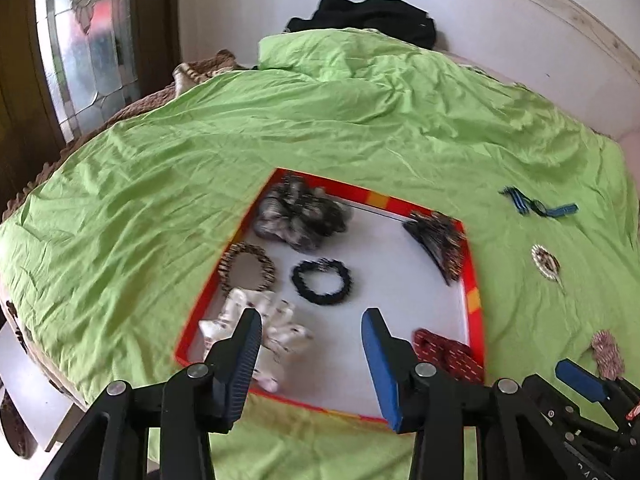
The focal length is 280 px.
Q1. How many inches is the round brooch from the camera along each axis? The axes are x right, y down, z forward; give signed x, y, z.
A1. 15.4, 1.3, 14.0

